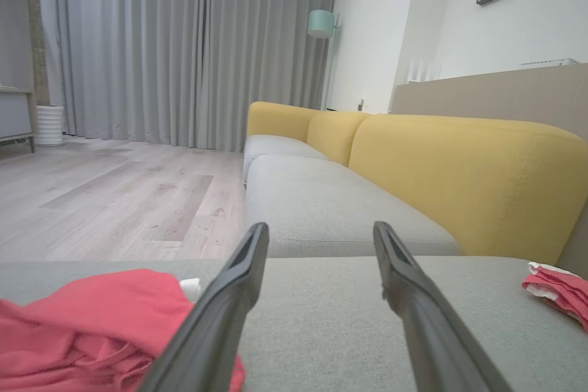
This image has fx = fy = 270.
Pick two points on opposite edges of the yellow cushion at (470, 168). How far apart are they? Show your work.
Physical span ≈ 40.8 cm
Edge pixels: (462, 247), (476, 119)
Apparent span = sqrt((476 - 462)^2 + (247 - 119)^2) = 129 px
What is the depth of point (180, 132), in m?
3.33
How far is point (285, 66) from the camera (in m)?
3.40
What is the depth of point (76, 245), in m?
1.00
